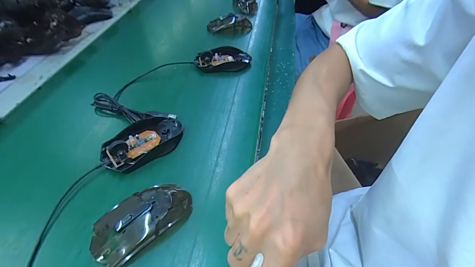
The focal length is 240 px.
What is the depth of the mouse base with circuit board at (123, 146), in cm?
33.6
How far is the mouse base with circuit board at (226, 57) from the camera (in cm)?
49.3
